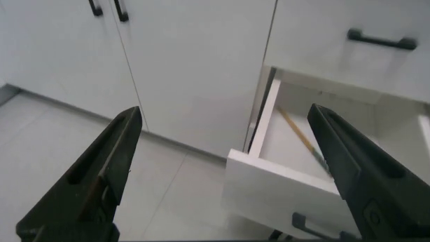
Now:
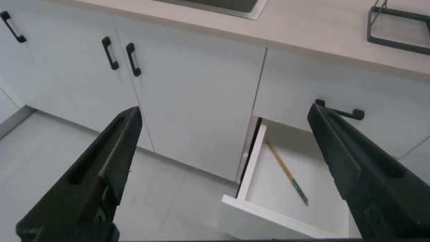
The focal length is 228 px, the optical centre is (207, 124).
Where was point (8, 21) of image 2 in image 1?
out of view
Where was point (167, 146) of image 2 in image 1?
[162, 121]
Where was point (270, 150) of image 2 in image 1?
[283, 117]
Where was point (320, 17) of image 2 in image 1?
out of view
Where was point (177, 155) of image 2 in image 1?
[173, 132]
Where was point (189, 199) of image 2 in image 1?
[187, 186]
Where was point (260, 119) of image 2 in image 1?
[273, 72]
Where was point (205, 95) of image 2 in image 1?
[205, 37]
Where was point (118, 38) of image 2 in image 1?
out of view
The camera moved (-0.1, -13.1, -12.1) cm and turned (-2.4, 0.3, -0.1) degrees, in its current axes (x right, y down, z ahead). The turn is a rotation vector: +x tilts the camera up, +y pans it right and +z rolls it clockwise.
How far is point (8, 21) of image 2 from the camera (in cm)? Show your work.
Match in image 1: out of view, so can't triangulate
Depth ≈ 69.7 cm
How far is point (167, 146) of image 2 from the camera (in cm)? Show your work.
Match in image 1: (162, 121)
Lens distortion: small
Without the rotation = (162, 121) rotated by (2.4, -0.3, 0.1) degrees = (161, 111)
Shift in y = 111 − 146 = -35 px
Pixels from centre = 111 − 124 = -13 px
Depth = (focal length × move down − pixels from centre × move ahead) / shift = (228 × (-13.1) − (-13) × (-12.1)) / (-35) = (-2986.8 − 157.3) / (-35) = -3144.1 / (-35) = 89.8 cm
